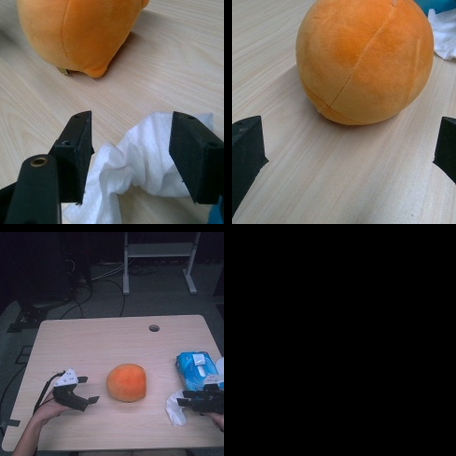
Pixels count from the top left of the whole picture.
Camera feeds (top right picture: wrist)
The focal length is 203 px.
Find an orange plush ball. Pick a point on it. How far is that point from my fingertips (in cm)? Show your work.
Where the fingertips would meet: at (349, 125), depth ≈ 11.4 cm
Orange plush ball: at (364, 58), depth ≈ 13.8 cm
Forward = object depth - fingertip depth = 13.8 - 11.4 = 2.4 cm
Right of the fingertips ≈ 1.3 cm
Down from the fingertips ≈ -4.4 cm
Straight-line distance = sqrt(forward^2 + right^2 + down^2) = sqrt(2.4^2 + 1.3^2 + (-4.4)^2) = 5.2 cm
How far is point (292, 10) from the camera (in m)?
0.36
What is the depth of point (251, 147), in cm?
7.8
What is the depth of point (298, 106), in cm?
21.3
